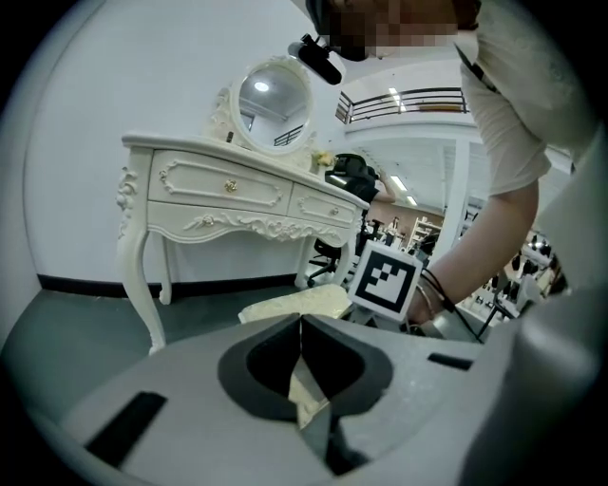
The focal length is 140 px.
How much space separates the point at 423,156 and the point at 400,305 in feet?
12.916

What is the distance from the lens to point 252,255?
913 millimetres

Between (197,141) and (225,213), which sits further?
(225,213)

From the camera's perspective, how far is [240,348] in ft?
0.187

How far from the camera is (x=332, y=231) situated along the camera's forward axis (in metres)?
0.623

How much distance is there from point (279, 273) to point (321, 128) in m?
1.129

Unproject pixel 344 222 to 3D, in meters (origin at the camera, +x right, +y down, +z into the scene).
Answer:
(0.184, -0.096, 0.644)

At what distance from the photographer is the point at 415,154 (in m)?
2.418

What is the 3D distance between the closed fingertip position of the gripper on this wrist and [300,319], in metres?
0.016

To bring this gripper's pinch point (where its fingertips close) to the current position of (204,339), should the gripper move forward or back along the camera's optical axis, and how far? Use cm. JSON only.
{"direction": "back", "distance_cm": 5.0}

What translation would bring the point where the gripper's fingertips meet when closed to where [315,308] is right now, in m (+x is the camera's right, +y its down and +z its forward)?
(0.021, 0.112, 0.235)

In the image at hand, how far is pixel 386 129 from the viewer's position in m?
2.117

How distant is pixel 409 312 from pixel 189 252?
92.2 centimetres

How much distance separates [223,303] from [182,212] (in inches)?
27.96

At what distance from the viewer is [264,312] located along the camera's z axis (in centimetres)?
29.0

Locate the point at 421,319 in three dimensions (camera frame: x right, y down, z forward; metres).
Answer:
(0.147, 0.096, 0.138)

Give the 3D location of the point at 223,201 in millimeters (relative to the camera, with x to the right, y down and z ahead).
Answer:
(-209, -108, 334)

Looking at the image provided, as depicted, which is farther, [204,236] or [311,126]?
[311,126]

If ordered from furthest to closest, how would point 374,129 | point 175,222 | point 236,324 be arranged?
point 374,129 > point 236,324 > point 175,222

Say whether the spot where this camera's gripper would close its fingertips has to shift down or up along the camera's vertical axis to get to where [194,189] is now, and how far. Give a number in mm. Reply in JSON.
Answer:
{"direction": "up", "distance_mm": 179}

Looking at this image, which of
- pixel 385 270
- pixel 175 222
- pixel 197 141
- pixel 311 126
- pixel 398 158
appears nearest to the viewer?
pixel 385 270

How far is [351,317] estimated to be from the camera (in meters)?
0.171

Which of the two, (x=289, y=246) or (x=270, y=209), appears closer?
(x=270, y=209)

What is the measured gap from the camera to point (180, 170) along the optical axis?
9.43 inches

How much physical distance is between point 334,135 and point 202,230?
11.728 feet

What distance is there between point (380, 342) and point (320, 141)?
1.125m

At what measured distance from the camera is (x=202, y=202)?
29.8cm
